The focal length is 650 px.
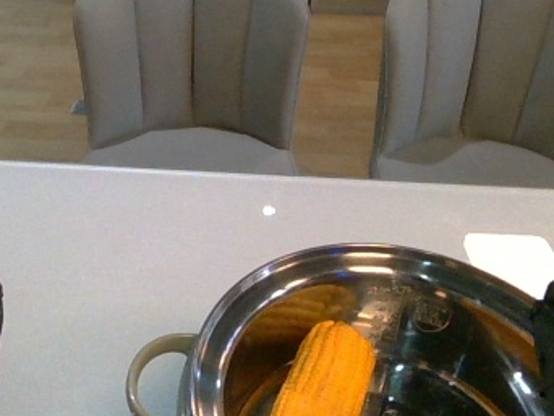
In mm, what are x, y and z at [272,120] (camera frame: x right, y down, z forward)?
(-10, -192, 1411)

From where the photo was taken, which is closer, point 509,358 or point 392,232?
point 509,358

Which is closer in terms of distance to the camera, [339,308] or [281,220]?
[339,308]

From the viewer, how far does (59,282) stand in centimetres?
62.0

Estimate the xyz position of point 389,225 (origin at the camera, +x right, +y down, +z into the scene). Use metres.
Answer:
(0.122, 0.018, 0.732)

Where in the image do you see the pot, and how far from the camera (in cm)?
(378,298), 45.3 cm

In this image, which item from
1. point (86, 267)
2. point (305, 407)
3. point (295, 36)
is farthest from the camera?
point (295, 36)

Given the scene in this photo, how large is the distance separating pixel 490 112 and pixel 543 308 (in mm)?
1481

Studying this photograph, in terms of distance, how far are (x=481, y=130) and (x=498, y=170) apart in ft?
0.465

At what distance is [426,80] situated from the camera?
1.417 metres

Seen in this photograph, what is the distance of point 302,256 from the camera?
17.61 inches

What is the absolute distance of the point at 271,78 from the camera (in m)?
1.368

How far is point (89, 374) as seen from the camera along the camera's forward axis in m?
0.525

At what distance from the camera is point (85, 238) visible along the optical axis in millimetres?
676

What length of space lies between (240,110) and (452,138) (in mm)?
495

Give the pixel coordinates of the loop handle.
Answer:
[154,389]

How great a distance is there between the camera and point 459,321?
0.445 meters

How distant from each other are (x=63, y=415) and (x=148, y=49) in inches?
40.66

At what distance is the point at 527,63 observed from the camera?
143.3cm
